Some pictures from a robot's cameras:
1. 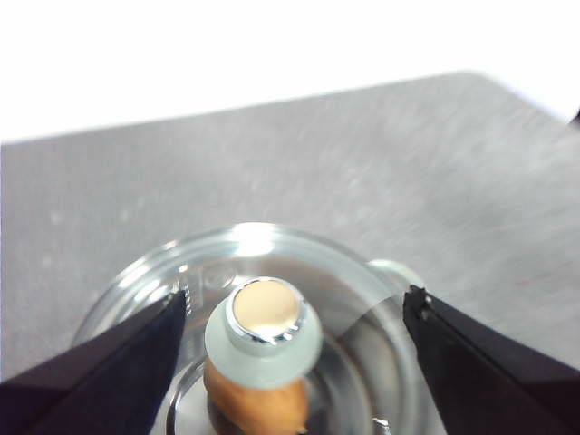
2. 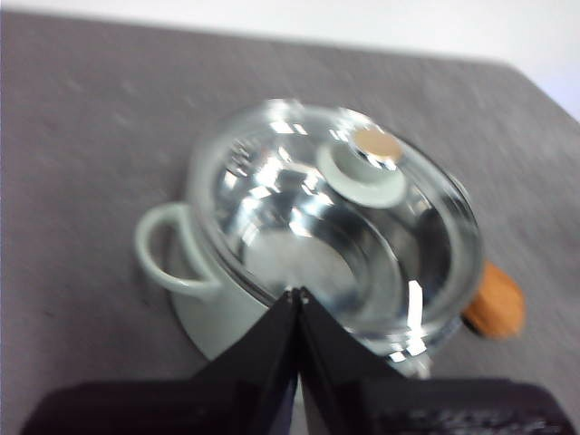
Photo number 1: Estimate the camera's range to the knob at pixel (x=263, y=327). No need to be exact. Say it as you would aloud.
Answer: nine inches
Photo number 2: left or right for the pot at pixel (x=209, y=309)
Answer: left
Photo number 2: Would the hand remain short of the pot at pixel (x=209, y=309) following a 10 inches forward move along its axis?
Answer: no
